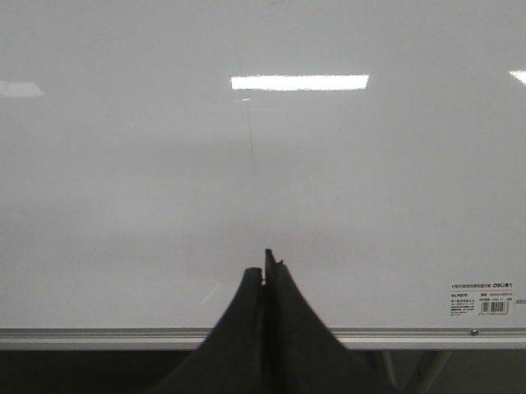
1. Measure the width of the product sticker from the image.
Maybe 26 mm.
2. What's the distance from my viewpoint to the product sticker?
315 mm, roughly.
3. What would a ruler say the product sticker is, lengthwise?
It's 48 mm long.
